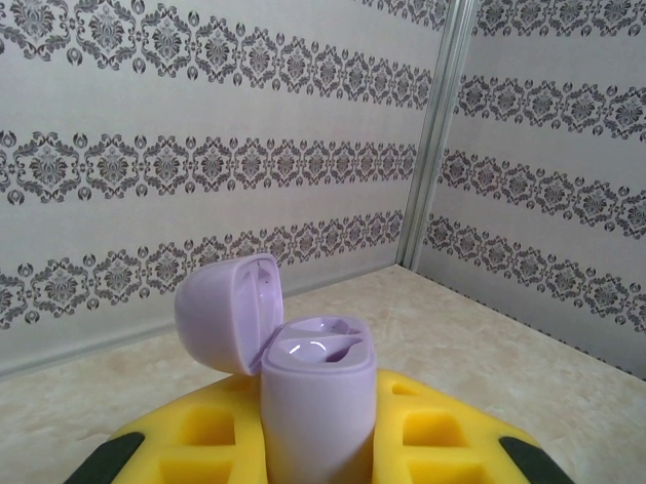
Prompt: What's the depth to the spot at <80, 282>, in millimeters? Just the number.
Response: 449

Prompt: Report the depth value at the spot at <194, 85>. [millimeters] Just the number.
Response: 465

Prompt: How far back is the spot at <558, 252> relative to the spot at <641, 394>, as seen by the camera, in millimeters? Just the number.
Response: 150

